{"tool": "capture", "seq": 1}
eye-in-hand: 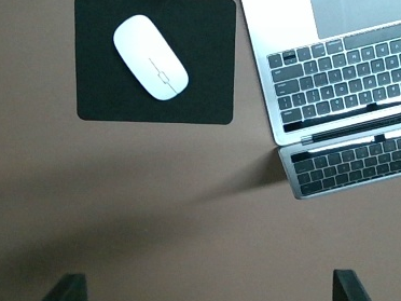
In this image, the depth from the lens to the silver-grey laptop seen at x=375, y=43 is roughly 20 inches.
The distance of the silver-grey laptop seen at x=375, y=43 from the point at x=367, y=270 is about 12 inches.
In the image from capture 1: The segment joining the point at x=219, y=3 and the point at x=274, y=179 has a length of 10 inches.
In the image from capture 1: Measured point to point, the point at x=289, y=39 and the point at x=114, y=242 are 14 inches apart.
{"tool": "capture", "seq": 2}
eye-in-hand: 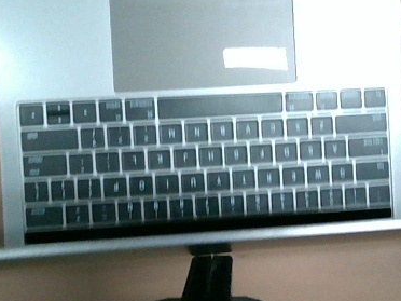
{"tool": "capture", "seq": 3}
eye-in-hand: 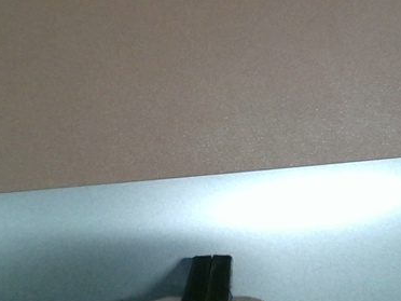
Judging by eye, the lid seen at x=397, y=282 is 7 inches from the camera.
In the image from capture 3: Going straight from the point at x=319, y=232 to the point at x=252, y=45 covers 4 inches.
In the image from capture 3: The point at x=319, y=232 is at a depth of 7 inches.
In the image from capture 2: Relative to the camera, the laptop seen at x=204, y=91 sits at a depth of 12 inches.
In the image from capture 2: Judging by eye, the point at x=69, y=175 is 12 inches from the camera.
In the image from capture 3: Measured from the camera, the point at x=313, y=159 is 7 inches away.
